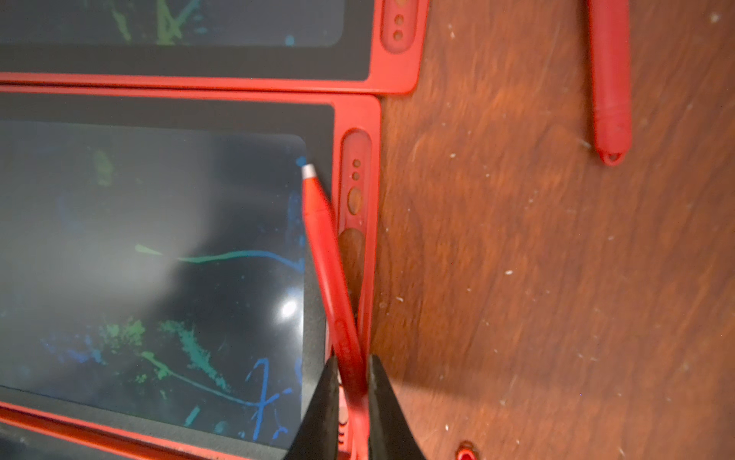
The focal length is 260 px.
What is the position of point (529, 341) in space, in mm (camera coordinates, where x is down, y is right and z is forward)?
(37, 60, 90)

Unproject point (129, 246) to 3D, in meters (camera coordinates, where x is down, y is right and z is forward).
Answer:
(0.007, -0.090, 0.102)

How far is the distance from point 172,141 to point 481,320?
0.410 ft

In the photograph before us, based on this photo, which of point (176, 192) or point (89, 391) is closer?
point (176, 192)

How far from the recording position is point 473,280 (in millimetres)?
88

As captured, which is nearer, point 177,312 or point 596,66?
point 596,66

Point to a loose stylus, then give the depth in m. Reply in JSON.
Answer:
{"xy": [611, 79], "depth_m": 0.071}

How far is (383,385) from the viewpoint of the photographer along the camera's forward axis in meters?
0.079

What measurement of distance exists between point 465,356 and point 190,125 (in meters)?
0.125

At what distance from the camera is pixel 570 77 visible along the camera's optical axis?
0.244ft

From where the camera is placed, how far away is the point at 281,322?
0.327 ft

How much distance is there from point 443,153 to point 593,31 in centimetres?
4.8

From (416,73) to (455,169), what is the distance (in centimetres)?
3.0

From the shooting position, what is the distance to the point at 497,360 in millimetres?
92

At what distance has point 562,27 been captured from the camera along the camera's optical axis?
72mm

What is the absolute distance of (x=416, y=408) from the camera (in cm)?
10.0

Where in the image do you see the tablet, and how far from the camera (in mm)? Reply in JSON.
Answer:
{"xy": [356, 115], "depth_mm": 82}

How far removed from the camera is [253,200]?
0.303 ft
